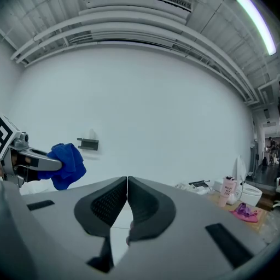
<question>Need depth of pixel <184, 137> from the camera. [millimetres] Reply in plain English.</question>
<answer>Pixel <184, 137> is at a depth of 812 mm.</answer>
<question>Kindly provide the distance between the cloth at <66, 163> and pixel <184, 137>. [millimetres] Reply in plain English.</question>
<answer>A string stretched from the cloth at <66, 163> to pixel <184, 137> would measure 921 mm.</answer>
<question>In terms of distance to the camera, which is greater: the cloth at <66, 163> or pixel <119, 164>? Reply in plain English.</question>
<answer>As for the cloth at <66, 163> and pixel <119, 164>, the farther away is pixel <119, 164>.</answer>
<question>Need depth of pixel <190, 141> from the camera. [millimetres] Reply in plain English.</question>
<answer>The depth of pixel <190, 141> is 823 mm.</answer>
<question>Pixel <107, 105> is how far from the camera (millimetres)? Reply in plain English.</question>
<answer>From the viewpoint of this photo, pixel <107, 105> is 691 mm away.</answer>
